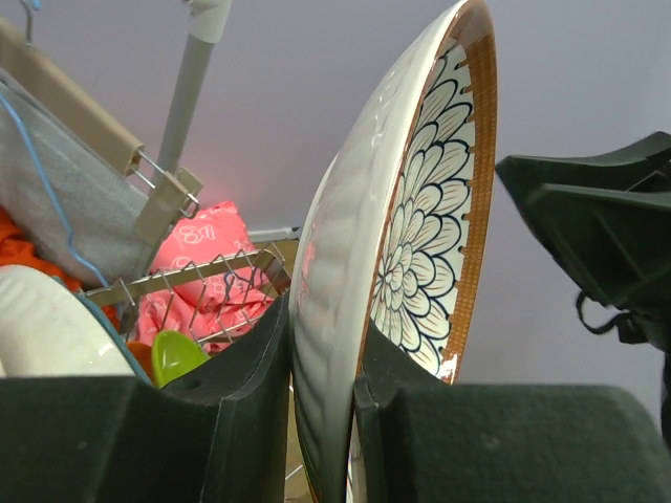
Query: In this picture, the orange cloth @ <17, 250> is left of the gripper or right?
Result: Left
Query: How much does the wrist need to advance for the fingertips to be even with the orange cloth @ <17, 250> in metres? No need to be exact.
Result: About 0.14 m
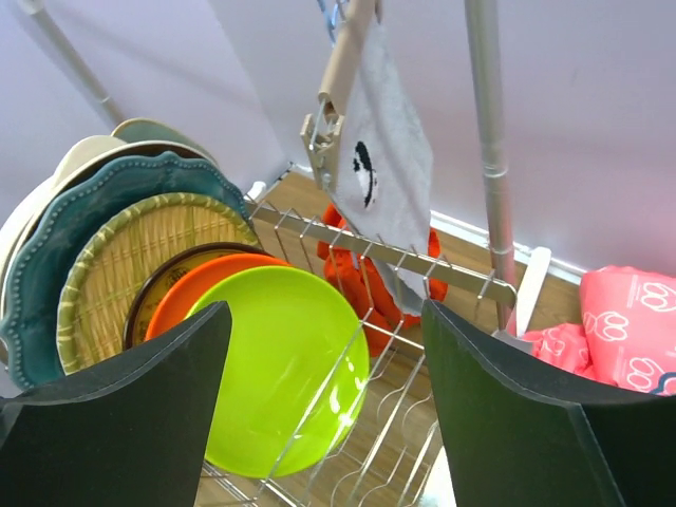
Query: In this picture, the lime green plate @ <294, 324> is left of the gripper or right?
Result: Left
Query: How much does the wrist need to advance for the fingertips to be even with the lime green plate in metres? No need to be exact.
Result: About 0.09 m
